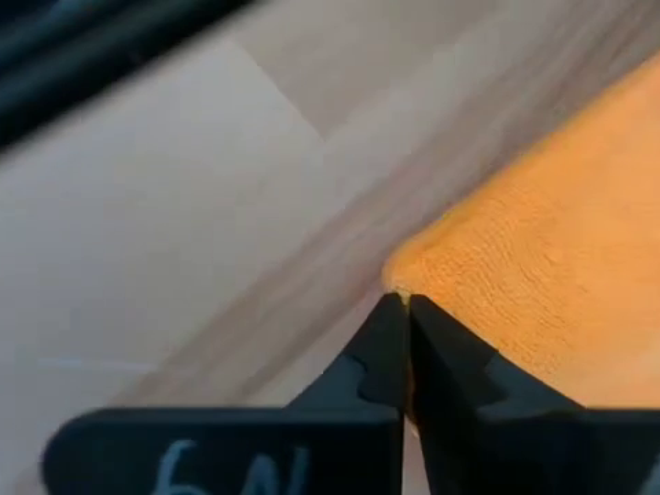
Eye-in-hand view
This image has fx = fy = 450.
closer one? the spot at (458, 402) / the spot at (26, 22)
The spot at (458, 402)
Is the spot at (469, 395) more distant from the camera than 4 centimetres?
Yes
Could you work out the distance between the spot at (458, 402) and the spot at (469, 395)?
0.5 centimetres
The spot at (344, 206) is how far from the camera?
13.9 centimetres
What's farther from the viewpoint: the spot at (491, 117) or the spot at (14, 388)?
The spot at (491, 117)
